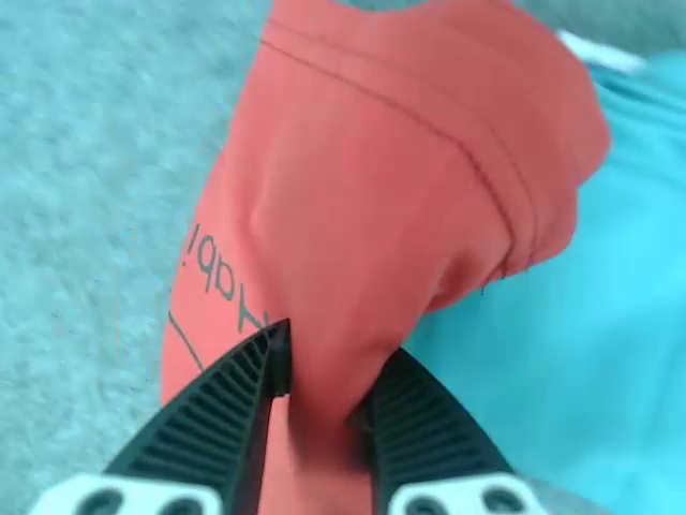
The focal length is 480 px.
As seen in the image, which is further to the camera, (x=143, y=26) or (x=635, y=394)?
(x=143, y=26)

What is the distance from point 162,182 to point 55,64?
0.259 ft

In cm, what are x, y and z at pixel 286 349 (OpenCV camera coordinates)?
(-1.7, 2.3, 12.3)

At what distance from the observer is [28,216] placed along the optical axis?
0.831 ft

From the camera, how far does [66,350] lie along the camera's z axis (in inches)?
10.28

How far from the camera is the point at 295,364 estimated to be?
0.416 ft

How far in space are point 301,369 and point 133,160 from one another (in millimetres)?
173

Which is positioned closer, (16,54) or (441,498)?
(441,498)

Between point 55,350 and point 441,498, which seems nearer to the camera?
point 441,498

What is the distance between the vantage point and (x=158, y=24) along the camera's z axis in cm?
23.5

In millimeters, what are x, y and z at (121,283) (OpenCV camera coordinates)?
(-121, 13, 254)

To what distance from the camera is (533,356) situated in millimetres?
211

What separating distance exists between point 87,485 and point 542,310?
0.186m

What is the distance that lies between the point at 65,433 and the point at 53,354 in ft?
0.149

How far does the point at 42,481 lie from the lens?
0.895 ft

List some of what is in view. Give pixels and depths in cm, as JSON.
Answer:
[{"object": "teal shirt", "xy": [601, 279], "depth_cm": 20.9}]

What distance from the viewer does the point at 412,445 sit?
0.089 m

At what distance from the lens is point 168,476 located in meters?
0.079
